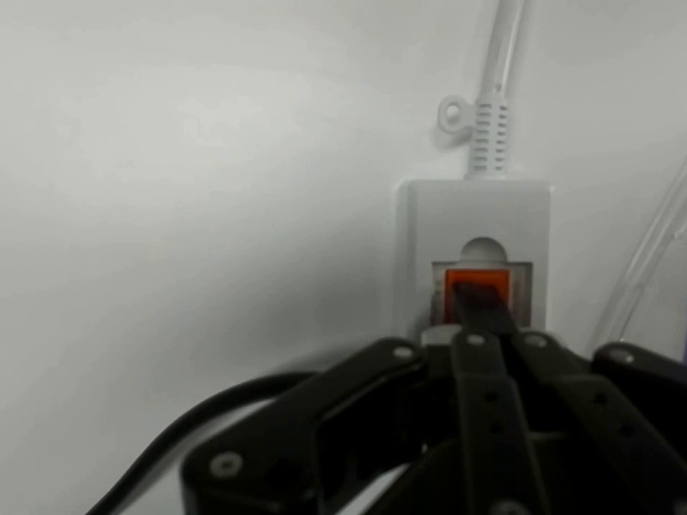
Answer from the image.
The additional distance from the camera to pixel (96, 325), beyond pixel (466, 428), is 11.9 centimetres.
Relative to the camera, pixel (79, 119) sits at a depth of 19.9 centimetres.
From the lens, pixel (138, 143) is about 19.9 centimetres away.
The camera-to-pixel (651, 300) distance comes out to 20.8 centimetres.
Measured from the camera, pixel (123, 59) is 19.6 centimetres away.
